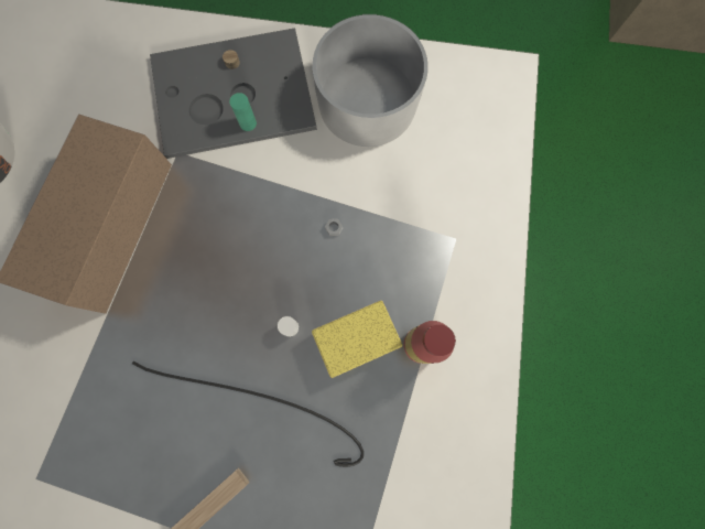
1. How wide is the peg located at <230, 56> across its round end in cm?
1.9
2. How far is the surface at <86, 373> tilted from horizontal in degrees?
1
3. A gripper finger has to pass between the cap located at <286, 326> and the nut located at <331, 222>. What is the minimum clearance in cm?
11.3
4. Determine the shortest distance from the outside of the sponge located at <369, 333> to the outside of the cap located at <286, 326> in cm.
1.9
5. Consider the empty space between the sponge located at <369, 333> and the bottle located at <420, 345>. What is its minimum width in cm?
0.6
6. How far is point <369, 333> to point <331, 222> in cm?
14.9
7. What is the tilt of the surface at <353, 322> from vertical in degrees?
90
